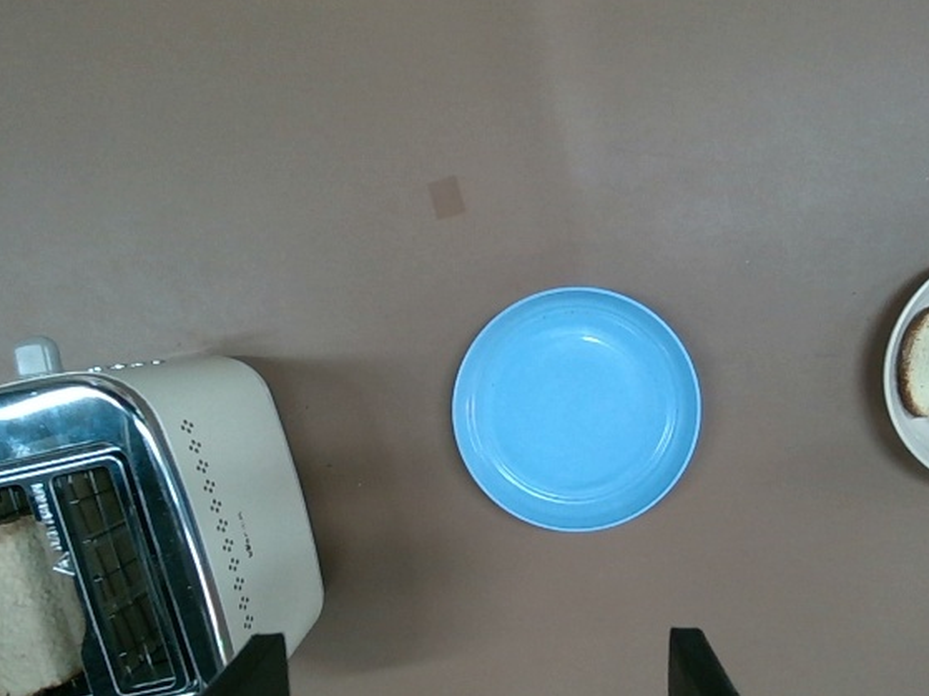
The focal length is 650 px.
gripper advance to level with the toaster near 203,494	9.0 in
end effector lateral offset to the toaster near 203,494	Left 7.3 in
